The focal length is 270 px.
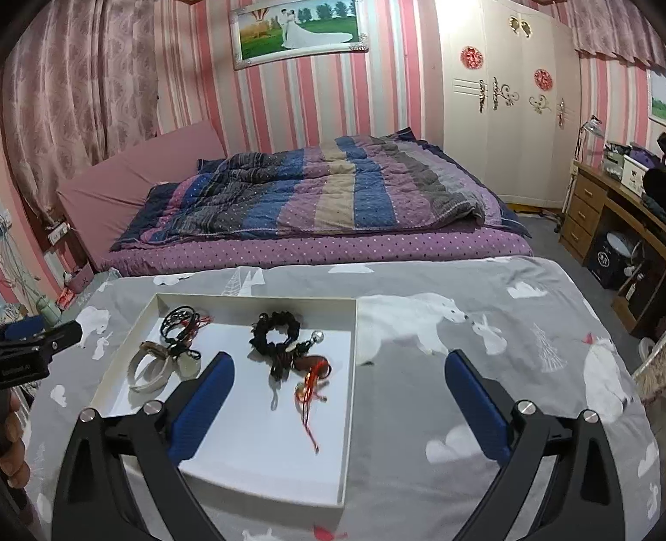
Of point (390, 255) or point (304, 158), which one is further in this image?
point (304, 158)

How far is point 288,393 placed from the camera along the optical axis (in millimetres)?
270

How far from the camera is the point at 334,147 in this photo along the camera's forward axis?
2185 millimetres

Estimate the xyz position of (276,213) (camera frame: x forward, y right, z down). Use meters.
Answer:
(1.151, -0.253, -0.254)

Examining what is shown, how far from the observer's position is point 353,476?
7.57 inches

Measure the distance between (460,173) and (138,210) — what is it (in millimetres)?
2110

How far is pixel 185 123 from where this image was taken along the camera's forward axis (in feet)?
6.790

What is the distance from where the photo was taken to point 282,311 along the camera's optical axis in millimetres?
348

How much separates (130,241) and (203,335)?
1.290m

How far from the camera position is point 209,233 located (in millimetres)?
1143

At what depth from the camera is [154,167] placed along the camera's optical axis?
160.2cm

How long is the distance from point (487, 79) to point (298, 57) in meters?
1.778

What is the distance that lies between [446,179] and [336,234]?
757 mm

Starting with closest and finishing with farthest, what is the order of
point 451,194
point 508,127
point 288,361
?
point 288,361 < point 451,194 < point 508,127

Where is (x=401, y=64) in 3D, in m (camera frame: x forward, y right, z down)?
(1.995, 0.665, -2.051)

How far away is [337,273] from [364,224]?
0.635 m

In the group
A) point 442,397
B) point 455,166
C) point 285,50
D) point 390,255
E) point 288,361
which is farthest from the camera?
point 285,50

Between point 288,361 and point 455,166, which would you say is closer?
point 288,361

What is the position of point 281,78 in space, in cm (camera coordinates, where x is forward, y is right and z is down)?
(215.8, -53.2, -194.9)

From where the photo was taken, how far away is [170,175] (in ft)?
5.824

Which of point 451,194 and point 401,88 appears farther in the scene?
point 401,88

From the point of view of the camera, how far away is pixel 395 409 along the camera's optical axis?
0.245 metres

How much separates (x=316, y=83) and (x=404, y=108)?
926mm
